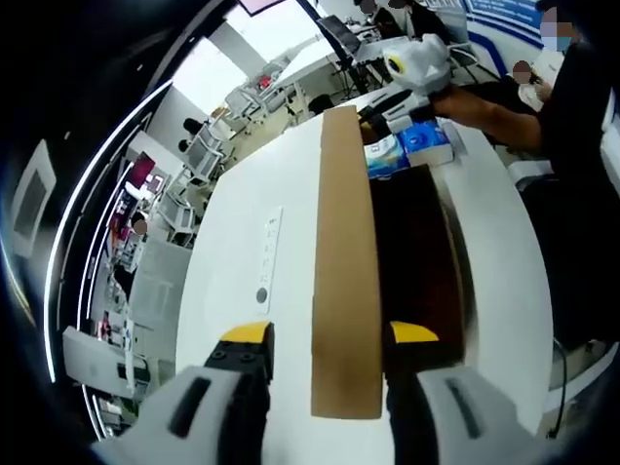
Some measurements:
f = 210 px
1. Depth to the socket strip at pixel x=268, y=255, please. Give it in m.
roughly 0.544 meters
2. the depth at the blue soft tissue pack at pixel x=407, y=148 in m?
roughly 0.355 meters
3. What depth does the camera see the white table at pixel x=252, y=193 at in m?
roughly 0.759 meters
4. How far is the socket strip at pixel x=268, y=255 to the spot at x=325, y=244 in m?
roughly 0.433 meters
